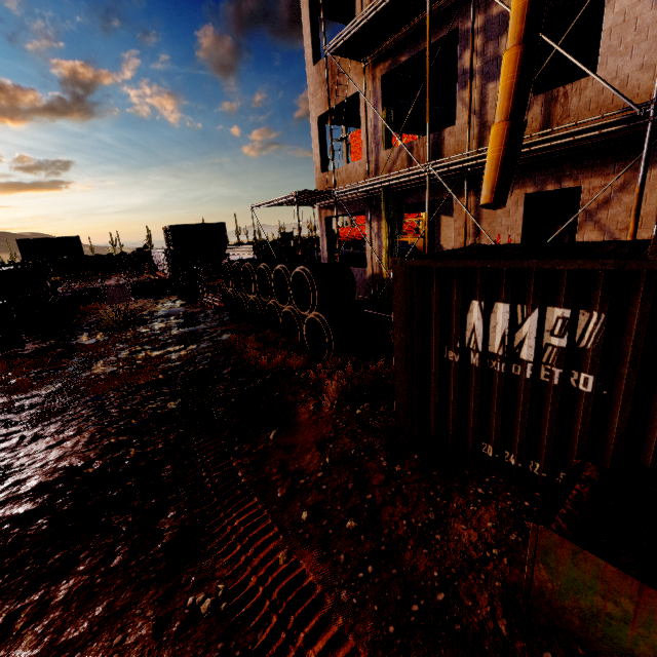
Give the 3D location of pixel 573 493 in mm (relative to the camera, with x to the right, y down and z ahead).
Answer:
(2077, 1398, 2787)

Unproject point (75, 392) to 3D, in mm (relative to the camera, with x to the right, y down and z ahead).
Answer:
(-5702, 1446, 7402)

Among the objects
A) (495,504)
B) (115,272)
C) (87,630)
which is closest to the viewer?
(87,630)

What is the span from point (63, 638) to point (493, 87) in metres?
11.5

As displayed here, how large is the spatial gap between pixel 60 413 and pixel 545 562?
8.10m

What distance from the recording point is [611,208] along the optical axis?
6551mm

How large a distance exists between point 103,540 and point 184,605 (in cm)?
143

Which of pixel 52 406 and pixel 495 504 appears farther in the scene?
pixel 52 406

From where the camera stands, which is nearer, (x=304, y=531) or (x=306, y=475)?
(x=304, y=531)

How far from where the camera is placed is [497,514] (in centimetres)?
335

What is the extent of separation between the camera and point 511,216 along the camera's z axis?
8164 mm

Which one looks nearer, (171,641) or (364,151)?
(171,641)

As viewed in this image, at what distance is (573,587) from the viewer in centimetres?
228

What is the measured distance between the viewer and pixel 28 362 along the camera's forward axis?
30.7 feet

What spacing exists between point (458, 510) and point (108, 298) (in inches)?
961

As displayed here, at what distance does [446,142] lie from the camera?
9.21 meters

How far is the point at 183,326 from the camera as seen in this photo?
12.8m

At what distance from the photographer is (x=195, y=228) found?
121 ft

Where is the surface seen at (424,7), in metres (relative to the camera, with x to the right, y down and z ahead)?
(2.46, -8.23, 8.43)

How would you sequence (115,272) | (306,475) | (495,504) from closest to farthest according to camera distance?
1. (495,504)
2. (306,475)
3. (115,272)

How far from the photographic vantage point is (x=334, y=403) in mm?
5914

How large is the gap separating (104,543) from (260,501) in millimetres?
1657

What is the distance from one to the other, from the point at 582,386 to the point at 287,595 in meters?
3.23
